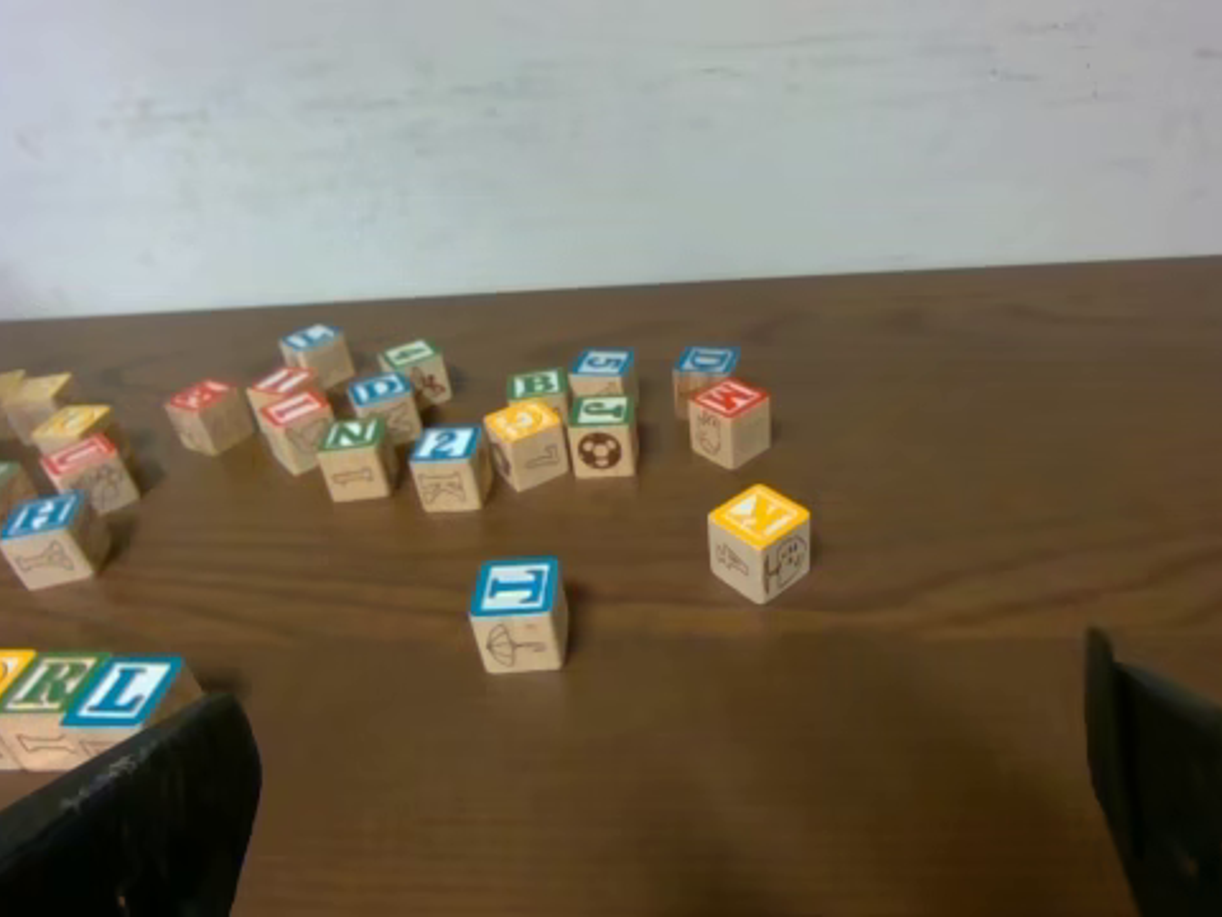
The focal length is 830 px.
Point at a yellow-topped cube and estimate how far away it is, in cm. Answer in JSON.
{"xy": [757, 541], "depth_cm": 31.7}
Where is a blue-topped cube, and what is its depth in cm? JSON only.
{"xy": [515, 612], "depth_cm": 29.7}
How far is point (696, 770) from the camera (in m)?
0.271
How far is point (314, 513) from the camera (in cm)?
41.1
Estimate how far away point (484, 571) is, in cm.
31.6
